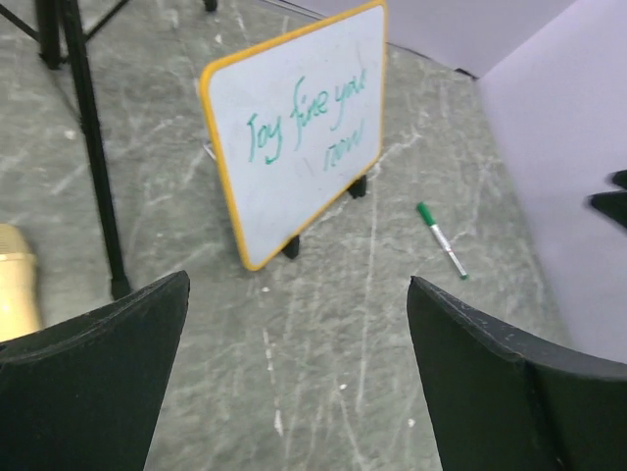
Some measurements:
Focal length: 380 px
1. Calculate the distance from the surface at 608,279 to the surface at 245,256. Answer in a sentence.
The distance of the surface at 608,279 from the surface at 245,256 is about 674 millimeters.
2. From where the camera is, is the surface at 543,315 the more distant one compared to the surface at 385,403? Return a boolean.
True
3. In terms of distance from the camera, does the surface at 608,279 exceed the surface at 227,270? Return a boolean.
True
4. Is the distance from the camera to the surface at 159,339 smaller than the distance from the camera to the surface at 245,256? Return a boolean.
True
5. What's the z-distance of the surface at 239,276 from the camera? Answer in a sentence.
The depth of the surface at 239,276 is 426 millimeters.
